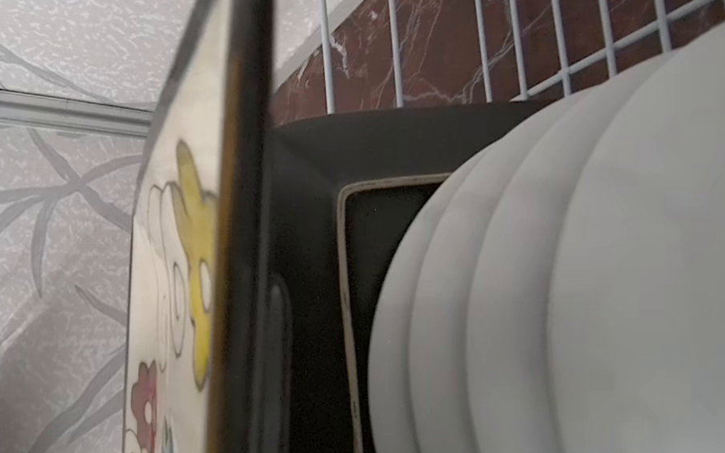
The point at (529,369) lies at roughly 15.6 cm from the camera.
Of the pair the point at (705,78) and the point at (4,417), the one farther out is the point at (4,417).
Of the point at (321,409) and the point at (557,330), the one farther from the camera is the point at (321,409).
